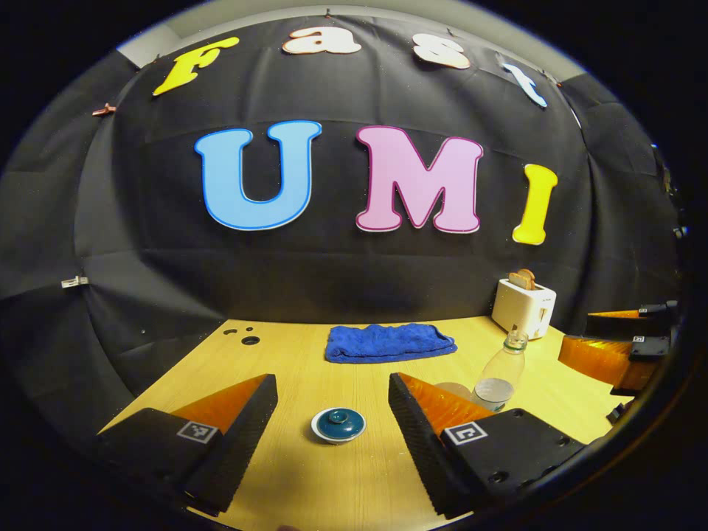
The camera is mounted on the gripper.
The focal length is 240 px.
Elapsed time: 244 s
Next, the distance between the spot at (392, 187) and the wooden table near (299, 369). Use millimeters. Answer in JSON.
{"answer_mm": 557}
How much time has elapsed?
244 seconds
Less than 200 millimetres from the camera: is that where the spot at (199, 187) is? Answer in JSON.
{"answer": false}
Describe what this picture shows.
A fisheye view from a gripper shows a light wooden table with a small lidded dish, a blue cloth, a clear bottle and a white toaster, in front of a black curtain with colourful letters spelling "Fast UMI".
Are the camera and the wooden table near (299, 369) more than 1000 millimetres apart? Answer in JSON.
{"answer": false}
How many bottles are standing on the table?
Just one
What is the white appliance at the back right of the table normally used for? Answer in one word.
Toasting
